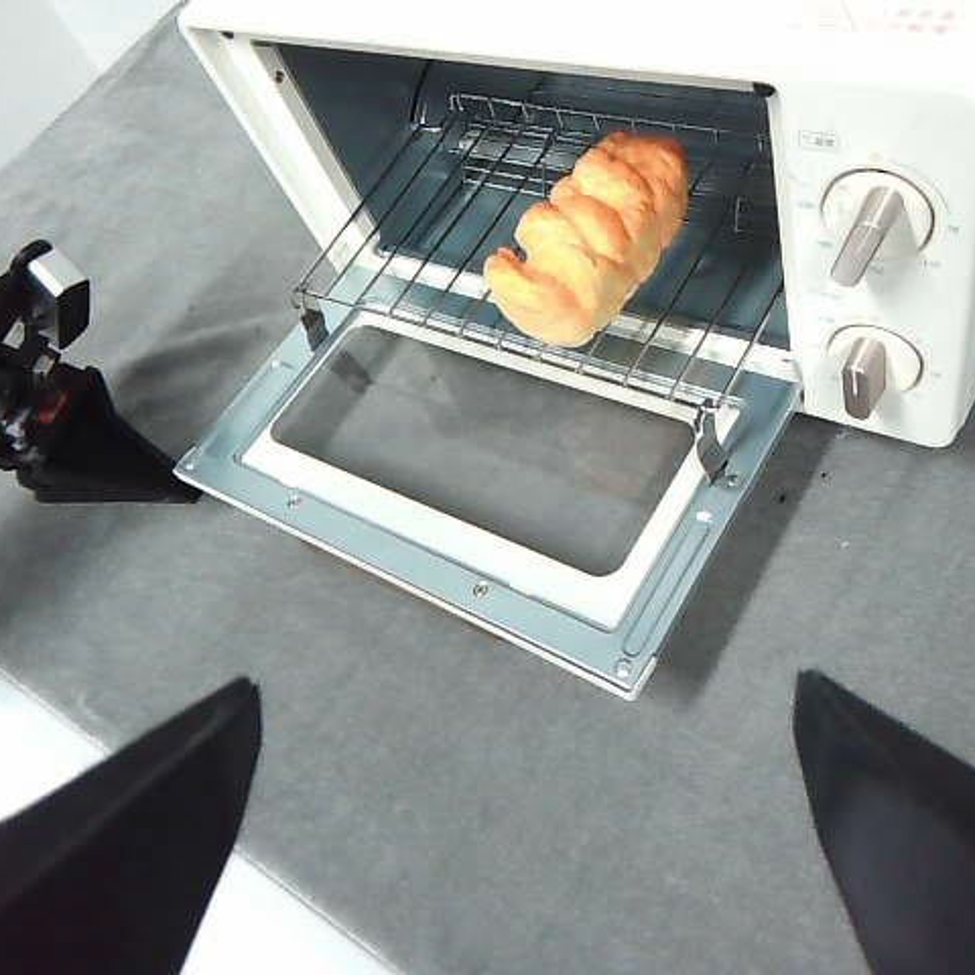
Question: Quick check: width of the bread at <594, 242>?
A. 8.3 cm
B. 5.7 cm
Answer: B

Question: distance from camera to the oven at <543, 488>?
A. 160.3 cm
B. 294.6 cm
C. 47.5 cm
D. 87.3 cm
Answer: C

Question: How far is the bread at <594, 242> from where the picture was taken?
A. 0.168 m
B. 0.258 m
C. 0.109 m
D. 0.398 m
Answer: D

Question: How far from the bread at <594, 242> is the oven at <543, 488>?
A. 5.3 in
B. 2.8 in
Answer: A

